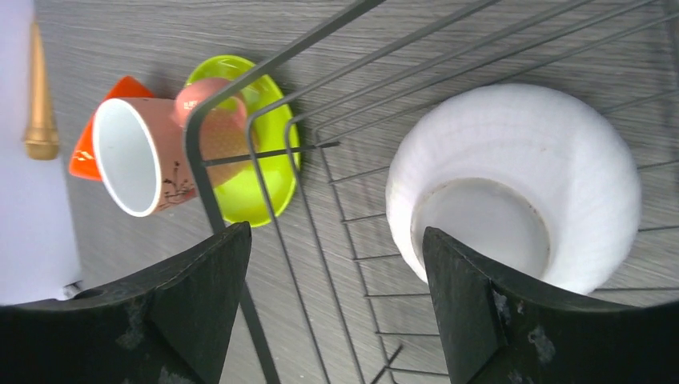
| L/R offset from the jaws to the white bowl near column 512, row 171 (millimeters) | right 65 |
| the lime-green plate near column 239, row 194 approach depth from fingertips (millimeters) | 129 |
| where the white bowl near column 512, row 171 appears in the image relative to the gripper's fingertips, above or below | above |
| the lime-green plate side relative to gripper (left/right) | left |
